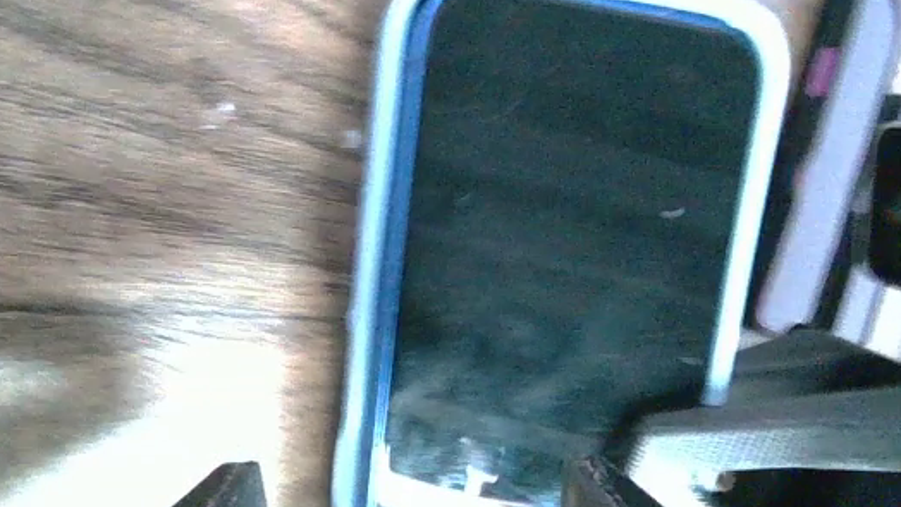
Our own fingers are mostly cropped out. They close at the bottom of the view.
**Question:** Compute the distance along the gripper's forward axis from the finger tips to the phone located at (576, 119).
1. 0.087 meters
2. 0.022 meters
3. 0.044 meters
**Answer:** 3

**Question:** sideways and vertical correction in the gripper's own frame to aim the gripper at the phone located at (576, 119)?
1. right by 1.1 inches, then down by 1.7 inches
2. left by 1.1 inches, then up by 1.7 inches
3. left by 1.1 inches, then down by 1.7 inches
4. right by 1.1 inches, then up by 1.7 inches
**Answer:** 4

